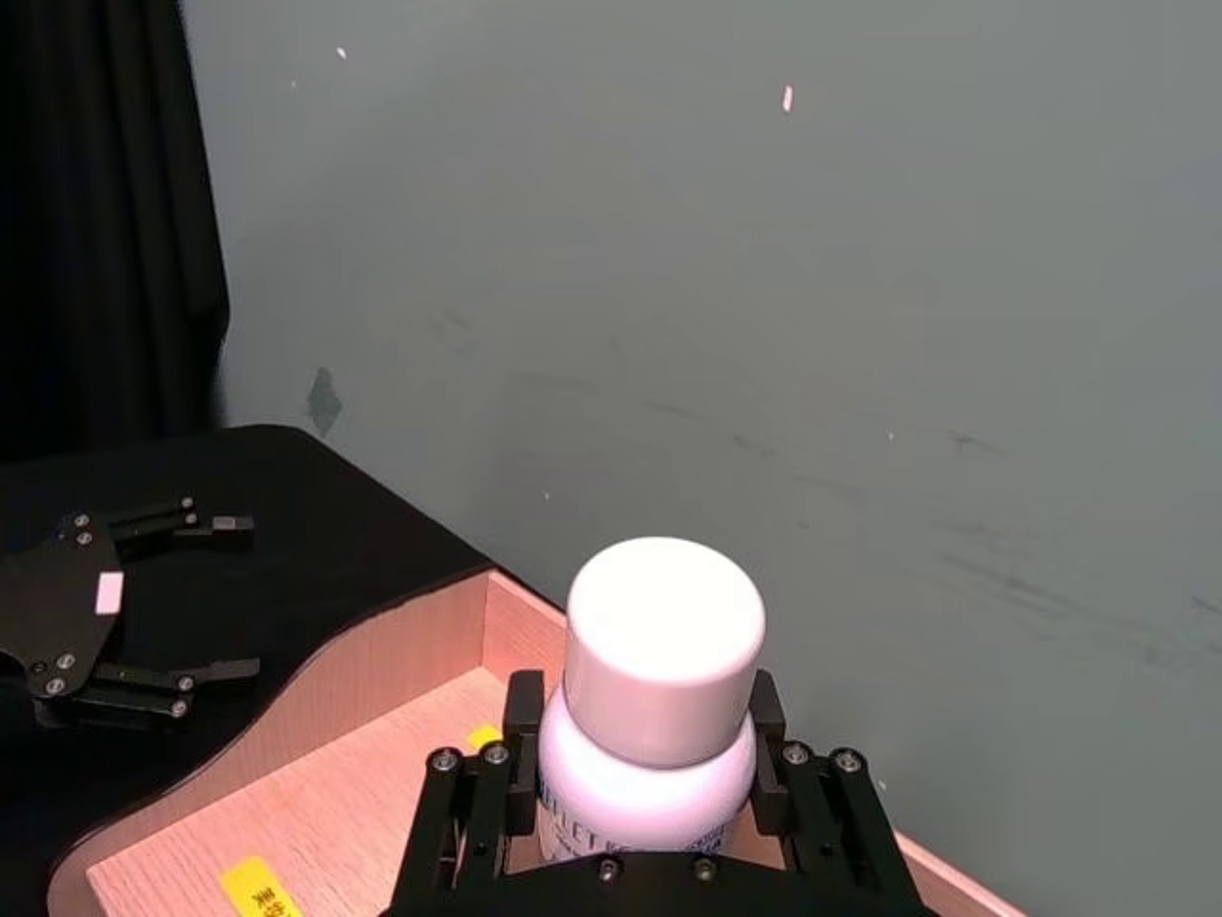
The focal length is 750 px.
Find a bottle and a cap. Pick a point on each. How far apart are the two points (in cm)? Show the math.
Bottle: pixel (646, 734), depth ≈ 12.0 cm
Cap: pixel (663, 612), depth ≈ 12.5 cm
Gap across the image ≈ 1.9 cm
Depth gap = 12.5 - 12.0 = 0.5 cm
Straight-line distance = √(gap across the image² + depth gap²) = √(1.9² + 0.5²) = 2.0 cm
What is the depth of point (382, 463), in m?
0.73
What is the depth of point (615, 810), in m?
0.12
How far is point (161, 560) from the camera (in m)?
0.56
